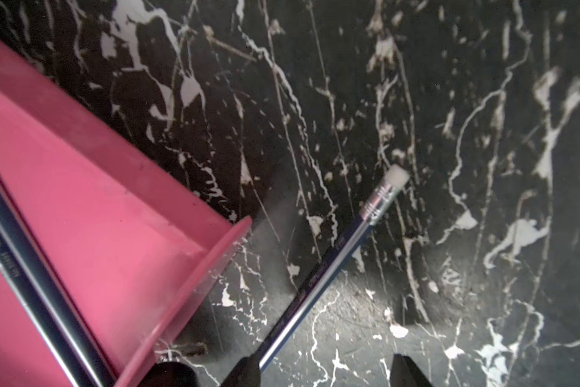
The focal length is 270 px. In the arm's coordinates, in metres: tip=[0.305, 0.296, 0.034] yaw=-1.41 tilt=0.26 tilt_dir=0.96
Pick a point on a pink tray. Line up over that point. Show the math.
Pink tray: pixel (138, 247)
Spot straight below the gripper: (338, 327)
Error right in the image: about -0.085 m
Error up in the image: about 0.031 m
Image right, in the arm's axes = (cos(yaw), sin(yaw)) = (cos(-1.41), sin(-1.41)) = (0.160, -0.987)
Image up, in the arm's axes = (-sin(yaw), cos(yaw)) = (0.987, 0.160)
Move = error right * image right + error up * image up = -0.085 * (0.160, -0.987) + 0.031 * (0.987, 0.160) = (0.017, 0.089) m
New position = tip + move = (0.305, 0.296) + (0.017, 0.089) = (0.322, 0.385) m
Length of the move = sqrt(0.017^2 + 0.089^2) = 0.091 m
Already lined up (within 0.02 m)? 0.091 >= 0.02, so no
